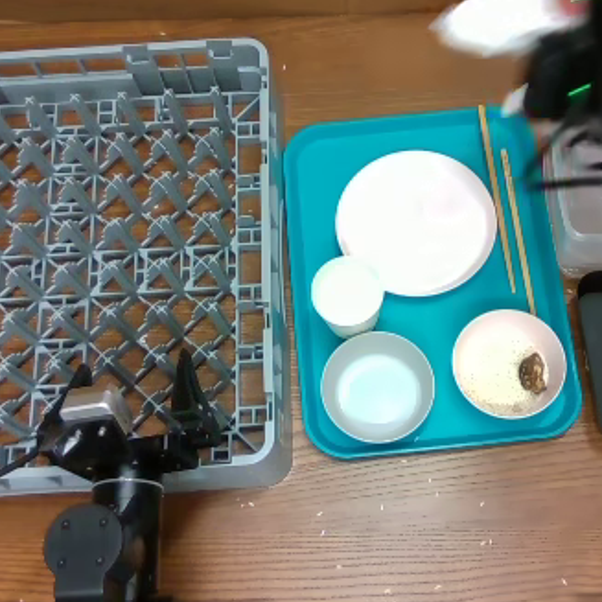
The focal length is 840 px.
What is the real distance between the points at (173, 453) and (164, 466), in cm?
3.7
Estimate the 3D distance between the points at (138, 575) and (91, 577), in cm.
8.0
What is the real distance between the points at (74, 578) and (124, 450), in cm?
13.0
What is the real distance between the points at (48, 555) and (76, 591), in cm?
3.4
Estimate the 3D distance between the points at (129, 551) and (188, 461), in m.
0.119
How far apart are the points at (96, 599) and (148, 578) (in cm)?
8.5
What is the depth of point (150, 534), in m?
0.680
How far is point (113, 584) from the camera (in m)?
0.603
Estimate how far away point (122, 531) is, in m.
0.598
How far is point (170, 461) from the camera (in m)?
0.717
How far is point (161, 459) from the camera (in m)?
0.711
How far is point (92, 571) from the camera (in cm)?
58.5
